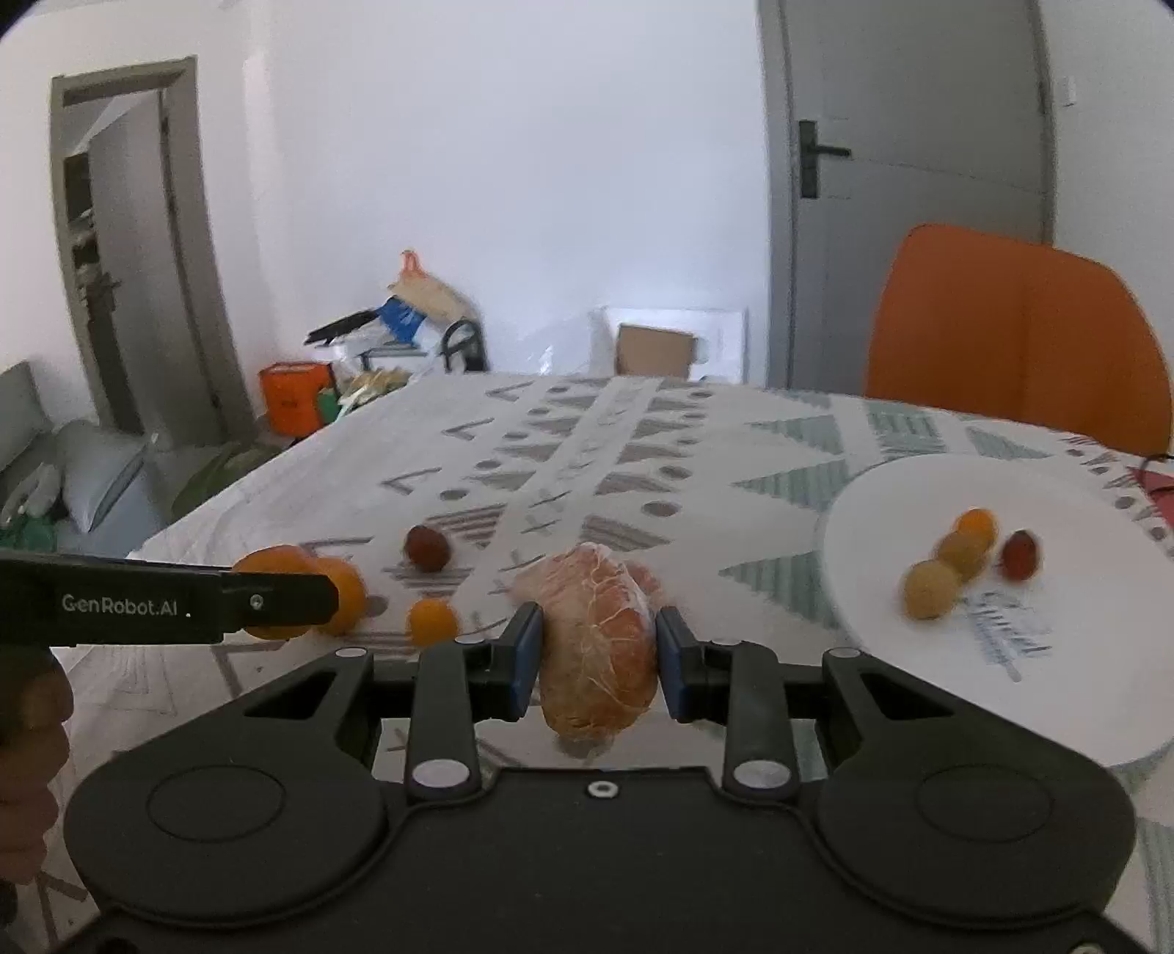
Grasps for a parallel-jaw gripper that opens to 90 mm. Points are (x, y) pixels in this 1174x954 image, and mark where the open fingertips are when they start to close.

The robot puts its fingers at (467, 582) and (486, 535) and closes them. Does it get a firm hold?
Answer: No

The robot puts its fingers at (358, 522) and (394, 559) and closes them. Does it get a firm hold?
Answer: No

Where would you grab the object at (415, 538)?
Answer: [[371, 564], [490, 540]]

